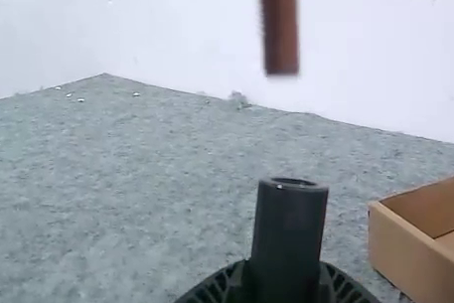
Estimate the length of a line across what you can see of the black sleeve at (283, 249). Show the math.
True size ≈ 1.9 cm
Endpoints: (253, 246), (320, 254)
Size in the image = √((320 - 253)² + (254 - 246)²) = 67 px
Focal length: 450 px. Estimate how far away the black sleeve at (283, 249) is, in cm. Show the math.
Distance = focal length × true size / size in the image = 450 × 1.9 / 67 = 12.8 cm
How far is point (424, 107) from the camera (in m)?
0.481
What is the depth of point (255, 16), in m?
0.546
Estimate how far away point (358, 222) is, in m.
0.336
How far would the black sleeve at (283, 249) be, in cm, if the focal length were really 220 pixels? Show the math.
Distance = focal length × true size / size in the image = 220 × 1.9 / 67 = 6.2 cm
